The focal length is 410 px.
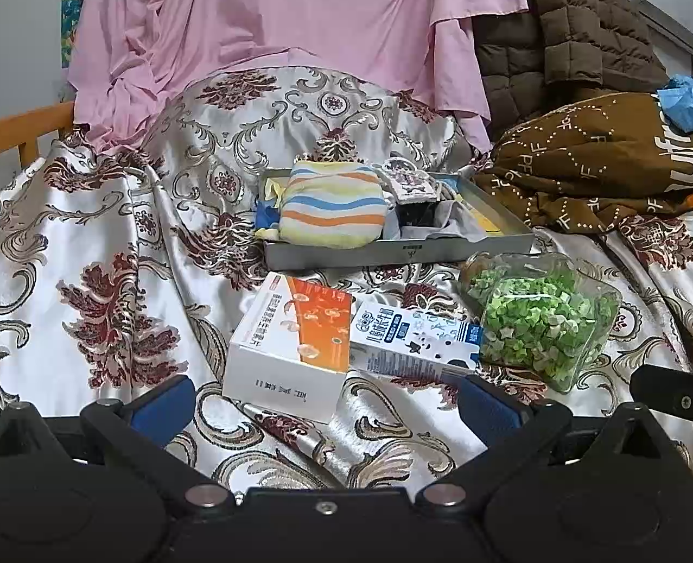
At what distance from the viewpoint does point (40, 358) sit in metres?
0.202

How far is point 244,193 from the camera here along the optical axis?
0.602 meters

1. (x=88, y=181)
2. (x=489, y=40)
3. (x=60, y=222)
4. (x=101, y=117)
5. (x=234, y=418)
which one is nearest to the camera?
(x=234, y=418)

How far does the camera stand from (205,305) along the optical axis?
327mm

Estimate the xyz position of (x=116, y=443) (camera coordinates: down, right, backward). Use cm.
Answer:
(3.4, -4.7, -7.0)

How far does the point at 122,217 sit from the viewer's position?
0.358m

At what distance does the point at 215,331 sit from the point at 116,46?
3.395 ft

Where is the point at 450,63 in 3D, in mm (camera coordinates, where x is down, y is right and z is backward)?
(-492, 241, -804)

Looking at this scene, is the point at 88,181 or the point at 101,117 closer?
the point at 88,181

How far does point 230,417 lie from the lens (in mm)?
235

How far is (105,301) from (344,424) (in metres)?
0.198

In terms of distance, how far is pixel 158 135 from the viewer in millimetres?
659

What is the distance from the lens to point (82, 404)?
197 millimetres

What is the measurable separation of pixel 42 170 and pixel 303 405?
51.0cm

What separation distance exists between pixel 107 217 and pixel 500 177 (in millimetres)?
583

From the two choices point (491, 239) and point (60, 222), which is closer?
point (60, 222)

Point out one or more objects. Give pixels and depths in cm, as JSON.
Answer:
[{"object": "brown quilted jacket", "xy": [561, 16], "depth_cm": 64.9}, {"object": "grey tray", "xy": [398, 254], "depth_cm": 46.3}, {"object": "orange-and-white box", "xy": [295, 341], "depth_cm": 26.1}, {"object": "blue-and-white carton", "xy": [411, 341], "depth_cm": 32.6}, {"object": "floral satin bedspread", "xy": [50, 286], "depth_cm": 25.3}, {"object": "striped pouch", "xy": [333, 210], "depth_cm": 42.9}]

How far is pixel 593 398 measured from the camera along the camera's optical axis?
0.284 metres
